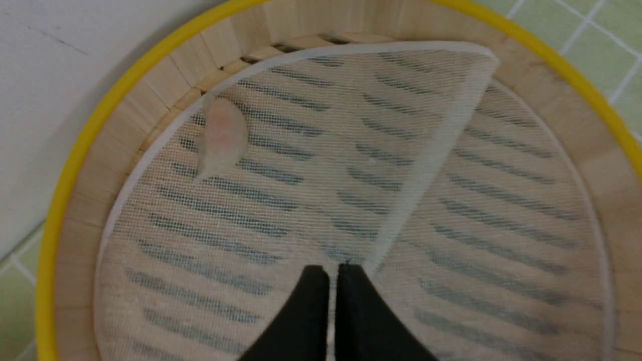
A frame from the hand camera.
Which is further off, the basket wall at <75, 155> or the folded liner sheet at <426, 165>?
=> the folded liner sheet
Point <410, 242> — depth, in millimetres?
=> 221mm
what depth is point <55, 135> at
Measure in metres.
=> 0.211m
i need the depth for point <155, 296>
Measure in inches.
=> 8.0in
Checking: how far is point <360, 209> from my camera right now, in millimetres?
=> 226mm
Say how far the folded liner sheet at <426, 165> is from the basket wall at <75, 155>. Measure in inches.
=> 6.4in
